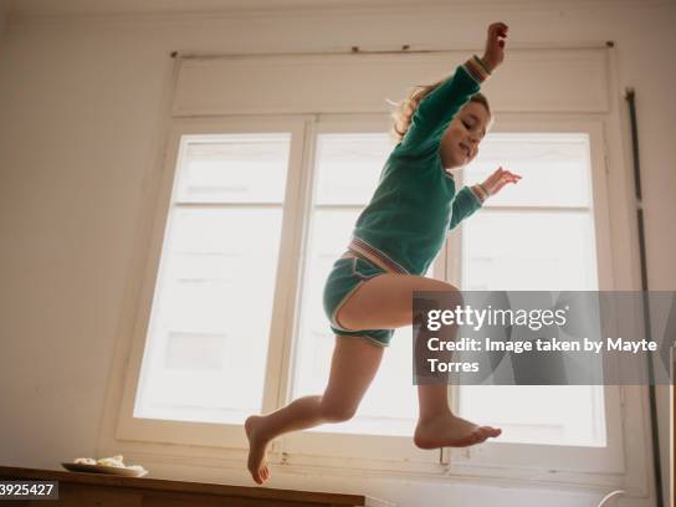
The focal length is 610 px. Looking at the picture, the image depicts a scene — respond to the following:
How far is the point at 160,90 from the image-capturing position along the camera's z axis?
2878 millimetres

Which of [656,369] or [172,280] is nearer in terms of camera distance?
[656,369]

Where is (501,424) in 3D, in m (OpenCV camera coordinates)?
(0.59, 0.62, 2.21)

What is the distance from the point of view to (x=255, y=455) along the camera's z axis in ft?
4.89

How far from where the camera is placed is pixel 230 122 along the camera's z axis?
9.01ft

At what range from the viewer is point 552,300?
90.0 inches

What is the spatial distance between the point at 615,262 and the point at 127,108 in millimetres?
2225

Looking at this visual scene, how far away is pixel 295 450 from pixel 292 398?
19 cm

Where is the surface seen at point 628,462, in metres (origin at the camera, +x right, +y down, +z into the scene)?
(0.98, 0.71, 2.06)

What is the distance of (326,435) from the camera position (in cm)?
224

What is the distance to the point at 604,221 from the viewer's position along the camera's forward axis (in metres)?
2.35

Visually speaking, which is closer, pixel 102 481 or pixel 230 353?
pixel 102 481

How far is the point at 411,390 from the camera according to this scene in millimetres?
2277

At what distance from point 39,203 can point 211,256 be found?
864mm

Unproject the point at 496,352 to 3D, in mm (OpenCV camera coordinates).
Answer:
(534, 333, 2059)

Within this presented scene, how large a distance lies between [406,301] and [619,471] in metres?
1.29

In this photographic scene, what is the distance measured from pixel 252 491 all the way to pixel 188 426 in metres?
0.59

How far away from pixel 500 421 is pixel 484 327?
387 millimetres

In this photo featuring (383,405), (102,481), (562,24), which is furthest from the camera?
(562,24)

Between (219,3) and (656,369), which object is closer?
(656,369)

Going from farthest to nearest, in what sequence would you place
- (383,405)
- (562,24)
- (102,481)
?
(562,24) > (383,405) > (102,481)

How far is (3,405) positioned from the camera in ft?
8.05

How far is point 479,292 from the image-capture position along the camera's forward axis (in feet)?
7.60
